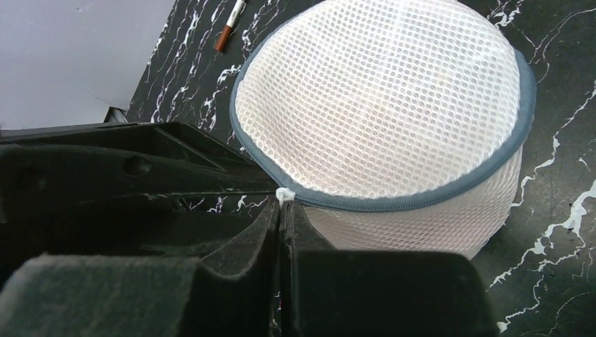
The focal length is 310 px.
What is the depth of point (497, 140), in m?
0.14
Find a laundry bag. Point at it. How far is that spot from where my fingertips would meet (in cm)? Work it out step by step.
Where the fingertips would meet: at (281, 206), depth ≈ 14.9 cm
Laundry bag: at (381, 104), depth ≈ 16.5 cm
Forward = object depth - fingertip depth = 16.5 - 14.9 = 1.6 cm
Right of the fingertips ≈ 5.3 cm
Down from the fingertips ≈ -5.3 cm
Distance = sqrt(forward^2 + right^2 + down^2) = sqrt(1.6^2 + 5.3^2 + (-5.3)^2) = 7.7 cm
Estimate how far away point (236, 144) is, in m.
0.45
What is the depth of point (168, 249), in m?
0.13
